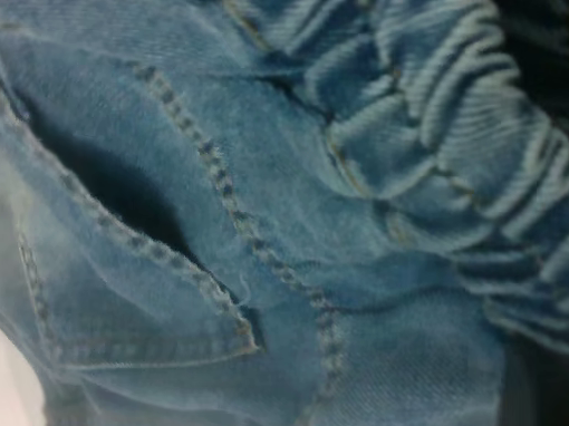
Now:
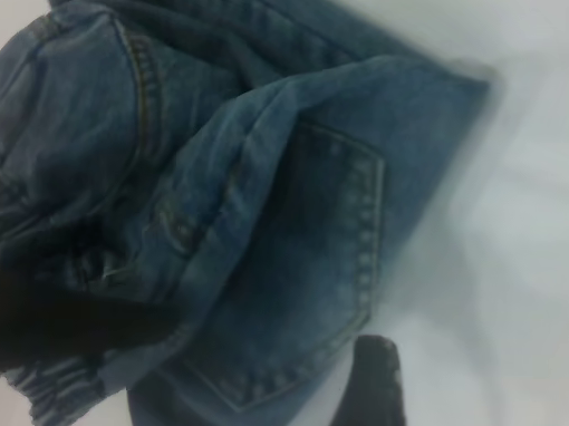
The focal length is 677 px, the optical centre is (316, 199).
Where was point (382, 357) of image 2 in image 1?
on the gripper
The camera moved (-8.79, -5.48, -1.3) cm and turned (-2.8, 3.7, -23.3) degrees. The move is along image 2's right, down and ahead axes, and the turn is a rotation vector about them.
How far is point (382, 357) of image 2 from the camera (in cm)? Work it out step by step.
In image 1: it moves with the camera, so can't triangulate
Estimated depth ≈ 11.5 cm
